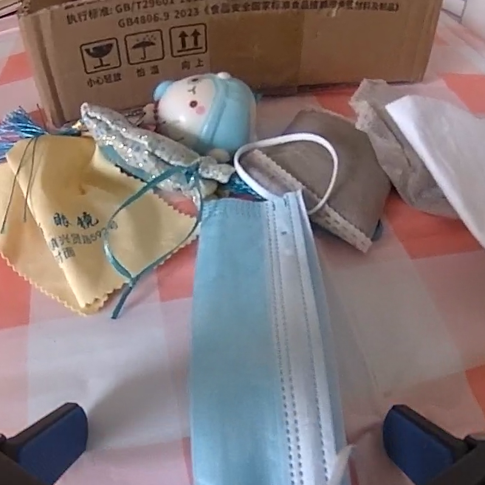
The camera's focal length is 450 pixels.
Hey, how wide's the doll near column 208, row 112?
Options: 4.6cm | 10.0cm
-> 4.6cm
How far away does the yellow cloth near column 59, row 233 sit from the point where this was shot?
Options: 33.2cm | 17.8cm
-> 17.8cm
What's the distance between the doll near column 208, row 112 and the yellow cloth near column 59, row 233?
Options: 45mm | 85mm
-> 85mm
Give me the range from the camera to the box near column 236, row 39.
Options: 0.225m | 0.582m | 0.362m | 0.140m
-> 0.225m
